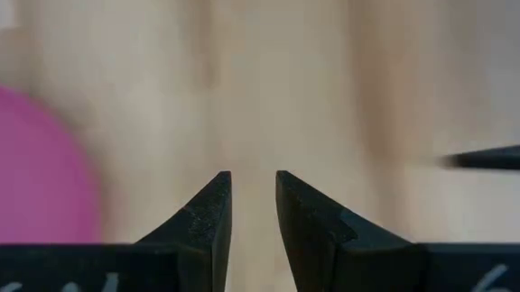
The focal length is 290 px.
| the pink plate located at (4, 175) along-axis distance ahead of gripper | 7.6cm. |
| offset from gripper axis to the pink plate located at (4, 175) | Left by 16.2cm; down by 4.0cm. |
